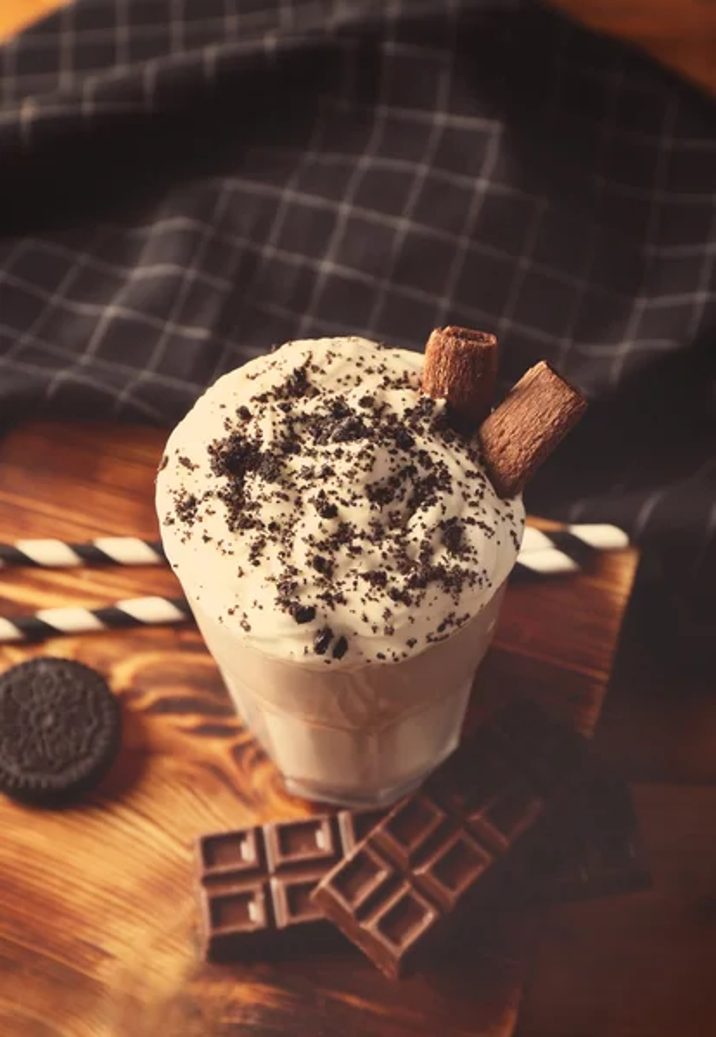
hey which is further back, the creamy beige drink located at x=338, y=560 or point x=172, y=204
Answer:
point x=172, y=204
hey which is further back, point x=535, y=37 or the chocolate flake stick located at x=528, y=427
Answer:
point x=535, y=37
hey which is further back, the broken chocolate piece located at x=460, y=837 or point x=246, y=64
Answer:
point x=246, y=64
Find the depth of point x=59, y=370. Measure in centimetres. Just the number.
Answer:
71.7
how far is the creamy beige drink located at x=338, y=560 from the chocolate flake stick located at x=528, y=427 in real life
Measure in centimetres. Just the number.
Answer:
6.9
